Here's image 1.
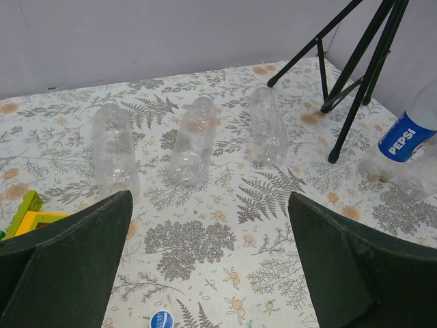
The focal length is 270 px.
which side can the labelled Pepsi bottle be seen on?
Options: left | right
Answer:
right
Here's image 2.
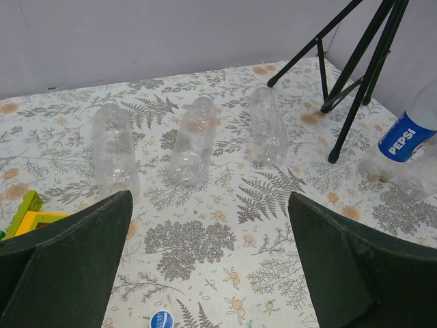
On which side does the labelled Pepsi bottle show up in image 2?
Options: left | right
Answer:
right
